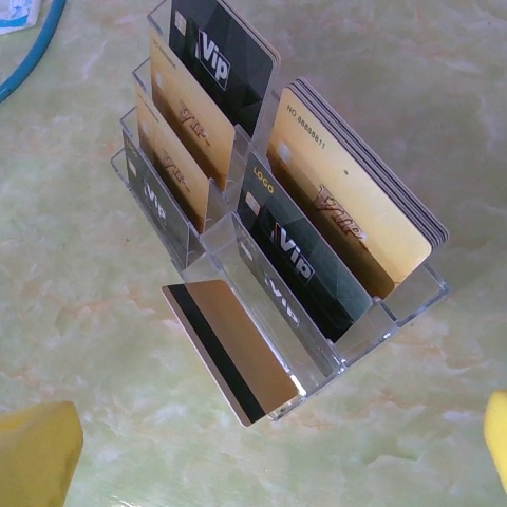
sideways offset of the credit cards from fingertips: 26 millimeters to the right
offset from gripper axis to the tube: 228 millimeters to the left / 58 millimeters up
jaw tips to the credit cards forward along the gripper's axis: 84 millimeters
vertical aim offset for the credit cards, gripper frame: 24 millimeters up
